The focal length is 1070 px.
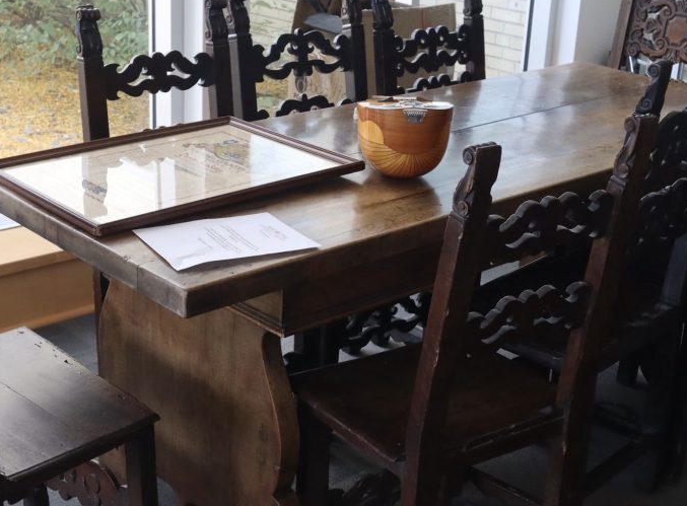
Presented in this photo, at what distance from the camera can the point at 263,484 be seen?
1.98 m

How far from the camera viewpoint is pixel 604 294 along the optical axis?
182cm

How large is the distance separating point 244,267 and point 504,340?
0.43 m

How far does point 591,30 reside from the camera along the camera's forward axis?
4909 mm

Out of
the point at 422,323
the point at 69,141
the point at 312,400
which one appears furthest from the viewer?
the point at 69,141

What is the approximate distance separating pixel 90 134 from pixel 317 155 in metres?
0.56

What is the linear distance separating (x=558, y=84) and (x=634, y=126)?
4.22 feet

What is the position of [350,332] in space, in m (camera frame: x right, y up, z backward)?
(0.02, -0.20, -2.75)

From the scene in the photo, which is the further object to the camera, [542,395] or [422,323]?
[422,323]

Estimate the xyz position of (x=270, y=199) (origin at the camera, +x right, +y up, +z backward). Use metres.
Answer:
(-0.13, 0.10, -1.91)

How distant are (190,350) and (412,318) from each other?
964 mm

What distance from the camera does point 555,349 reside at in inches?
82.9

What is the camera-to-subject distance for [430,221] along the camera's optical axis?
6.04 ft

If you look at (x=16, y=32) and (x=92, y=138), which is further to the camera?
(x=16, y=32)

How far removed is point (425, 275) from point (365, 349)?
1.20 m

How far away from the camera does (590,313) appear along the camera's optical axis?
1.82m

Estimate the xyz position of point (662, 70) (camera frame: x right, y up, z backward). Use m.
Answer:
(0.59, 0.34, -2.02)

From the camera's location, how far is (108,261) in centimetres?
165

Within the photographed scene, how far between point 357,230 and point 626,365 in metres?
1.38

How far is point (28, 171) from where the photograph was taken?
1.92 meters

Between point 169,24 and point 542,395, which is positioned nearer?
point 542,395

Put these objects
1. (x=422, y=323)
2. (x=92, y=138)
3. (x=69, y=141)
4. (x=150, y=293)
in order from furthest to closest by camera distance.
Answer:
1. (x=69, y=141)
2. (x=422, y=323)
3. (x=92, y=138)
4. (x=150, y=293)

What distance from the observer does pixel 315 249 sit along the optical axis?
1681 millimetres
